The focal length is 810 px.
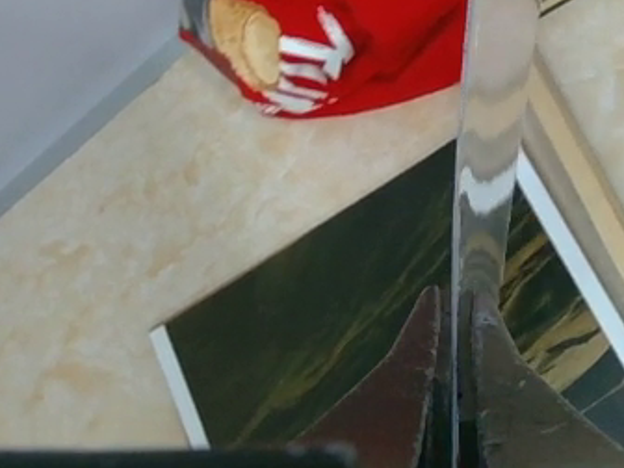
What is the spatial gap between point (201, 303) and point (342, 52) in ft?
0.69

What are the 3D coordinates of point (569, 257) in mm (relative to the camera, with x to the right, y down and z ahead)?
(159, 15, 480)

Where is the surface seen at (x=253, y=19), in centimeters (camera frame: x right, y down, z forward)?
(-3.7, -14.1, 53.6)

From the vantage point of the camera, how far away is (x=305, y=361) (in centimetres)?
55.7

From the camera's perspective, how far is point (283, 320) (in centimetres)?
57.0

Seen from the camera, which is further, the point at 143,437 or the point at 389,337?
the point at 143,437

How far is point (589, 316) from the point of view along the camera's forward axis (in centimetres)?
46.8

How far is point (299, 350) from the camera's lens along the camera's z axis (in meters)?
0.56

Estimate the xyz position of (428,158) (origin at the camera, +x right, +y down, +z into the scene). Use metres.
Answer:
(0.079, -0.051, 0.539)

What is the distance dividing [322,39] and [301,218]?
5.05 inches

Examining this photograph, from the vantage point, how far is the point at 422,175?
53.8cm

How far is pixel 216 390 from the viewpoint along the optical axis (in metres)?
0.58

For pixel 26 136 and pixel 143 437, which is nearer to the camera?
pixel 143 437

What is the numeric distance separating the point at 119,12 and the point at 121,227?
166mm

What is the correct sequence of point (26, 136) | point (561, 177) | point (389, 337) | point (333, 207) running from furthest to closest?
point (26, 136) > point (333, 207) > point (389, 337) > point (561, 177)

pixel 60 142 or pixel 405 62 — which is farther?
pixel 60 142

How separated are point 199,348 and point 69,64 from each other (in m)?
0.25

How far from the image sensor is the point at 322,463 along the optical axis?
34mm

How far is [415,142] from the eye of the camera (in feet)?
1.81

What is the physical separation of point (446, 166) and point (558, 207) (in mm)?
81

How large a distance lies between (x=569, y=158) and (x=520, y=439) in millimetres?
445

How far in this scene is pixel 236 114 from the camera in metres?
0.62

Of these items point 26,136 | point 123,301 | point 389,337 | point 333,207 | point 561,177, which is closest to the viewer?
point 561,177
